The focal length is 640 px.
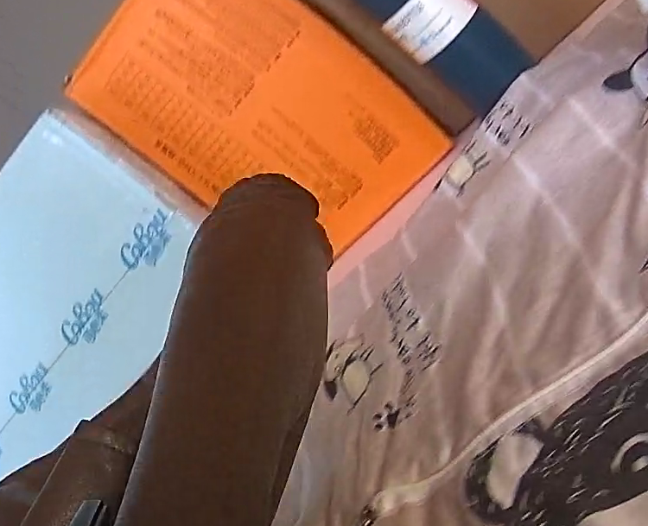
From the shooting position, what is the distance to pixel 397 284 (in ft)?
1.208

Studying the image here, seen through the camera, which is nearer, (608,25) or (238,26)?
(608,25)

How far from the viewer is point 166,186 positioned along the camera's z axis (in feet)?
1.771

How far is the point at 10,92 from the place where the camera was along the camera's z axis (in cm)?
378.1

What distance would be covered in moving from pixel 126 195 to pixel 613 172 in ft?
1.232

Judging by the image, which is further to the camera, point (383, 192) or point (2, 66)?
point (2, 66)

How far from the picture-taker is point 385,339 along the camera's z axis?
1.131 ft

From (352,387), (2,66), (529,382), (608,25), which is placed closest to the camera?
(529,382)

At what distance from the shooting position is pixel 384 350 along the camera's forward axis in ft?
1.112

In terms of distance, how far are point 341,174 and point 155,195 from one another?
0.160 meters

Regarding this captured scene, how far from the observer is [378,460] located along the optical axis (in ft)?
0.891

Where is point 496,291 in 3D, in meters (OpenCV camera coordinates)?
(0.084, 0.011, 0.305)

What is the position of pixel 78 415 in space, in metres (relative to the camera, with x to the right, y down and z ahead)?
(-0.218, 0.136, 0.535)

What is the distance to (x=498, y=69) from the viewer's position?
44.2 centimetres

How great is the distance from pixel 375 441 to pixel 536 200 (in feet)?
0.491

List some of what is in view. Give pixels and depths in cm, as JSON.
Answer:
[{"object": "printed bed cover", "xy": [613, 339], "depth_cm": 22.0}, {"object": "orange box", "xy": [268, 72], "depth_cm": 52.2}]

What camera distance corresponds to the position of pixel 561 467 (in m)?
0.193

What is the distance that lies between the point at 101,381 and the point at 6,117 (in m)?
3.935
